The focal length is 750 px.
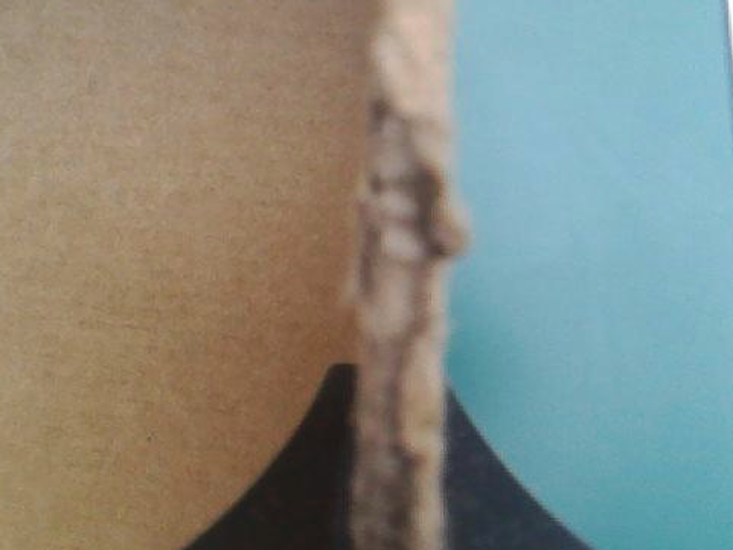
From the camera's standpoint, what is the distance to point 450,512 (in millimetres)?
80

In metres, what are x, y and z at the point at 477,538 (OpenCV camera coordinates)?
(0.011, 0.025, 0.075)

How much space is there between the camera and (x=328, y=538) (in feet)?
0.24

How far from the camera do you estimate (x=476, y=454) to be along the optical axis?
92 millimetres

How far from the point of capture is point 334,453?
9.1 cm

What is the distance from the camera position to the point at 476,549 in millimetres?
73

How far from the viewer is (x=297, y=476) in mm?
87

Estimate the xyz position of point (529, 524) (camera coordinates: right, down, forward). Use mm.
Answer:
(16, 25, 78)

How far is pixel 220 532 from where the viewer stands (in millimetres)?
75

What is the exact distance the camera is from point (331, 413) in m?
0.10

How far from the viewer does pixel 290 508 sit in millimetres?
80
